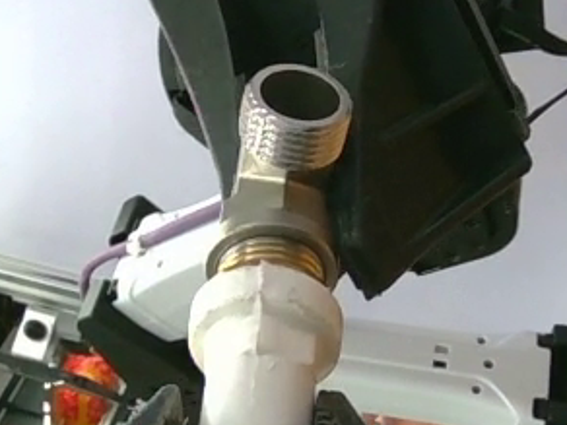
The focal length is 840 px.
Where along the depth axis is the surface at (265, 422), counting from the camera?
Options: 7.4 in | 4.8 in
4.8 in

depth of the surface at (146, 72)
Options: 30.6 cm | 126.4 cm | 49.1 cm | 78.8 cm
78.8 cm

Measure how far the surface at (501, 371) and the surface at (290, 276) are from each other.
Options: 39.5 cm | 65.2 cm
39.5 cm

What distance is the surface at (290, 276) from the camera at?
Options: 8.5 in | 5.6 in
5.6 in

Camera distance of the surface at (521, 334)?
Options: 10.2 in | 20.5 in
20.5 in

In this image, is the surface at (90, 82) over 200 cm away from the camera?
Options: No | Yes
No

